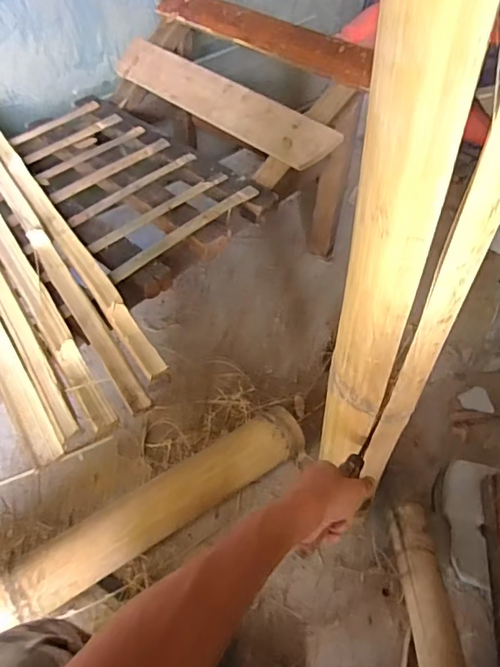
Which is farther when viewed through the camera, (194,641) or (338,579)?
(338,579)

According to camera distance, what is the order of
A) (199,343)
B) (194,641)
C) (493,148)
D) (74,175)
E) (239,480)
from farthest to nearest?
(199,343)
(74,175)
(239,480)
(194,641)
(493,148)

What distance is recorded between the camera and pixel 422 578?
0.744 meters

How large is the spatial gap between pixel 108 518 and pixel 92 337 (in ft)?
0.977

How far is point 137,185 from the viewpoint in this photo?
1.022 meters

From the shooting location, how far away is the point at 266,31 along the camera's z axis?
110.9 cm

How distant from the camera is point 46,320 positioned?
0.767 metres

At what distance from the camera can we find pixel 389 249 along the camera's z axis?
1.357 ft

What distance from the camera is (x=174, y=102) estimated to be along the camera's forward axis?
117.9 cm

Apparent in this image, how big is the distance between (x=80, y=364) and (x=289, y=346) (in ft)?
1.824

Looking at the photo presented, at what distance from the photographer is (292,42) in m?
1.071

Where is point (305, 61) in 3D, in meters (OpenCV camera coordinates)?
(0.120, -0.599, 1.080)

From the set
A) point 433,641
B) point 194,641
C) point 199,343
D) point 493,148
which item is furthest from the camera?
point 199,343

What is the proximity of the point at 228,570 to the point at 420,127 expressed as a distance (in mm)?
354

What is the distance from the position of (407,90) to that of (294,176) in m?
0.725

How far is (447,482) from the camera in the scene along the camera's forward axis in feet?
3.044

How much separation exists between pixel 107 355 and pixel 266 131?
1.964 ft

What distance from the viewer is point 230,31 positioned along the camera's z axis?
1139 millimetres

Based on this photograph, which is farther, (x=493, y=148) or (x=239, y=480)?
(x=239, y=480)

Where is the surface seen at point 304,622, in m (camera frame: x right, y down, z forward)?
(0.087, 0.464, 0.811)

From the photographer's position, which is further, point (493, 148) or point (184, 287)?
point (184, 287)

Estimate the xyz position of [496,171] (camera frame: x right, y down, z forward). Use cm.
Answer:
(15.9, -10.6, 31.9)

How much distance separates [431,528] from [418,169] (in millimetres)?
755
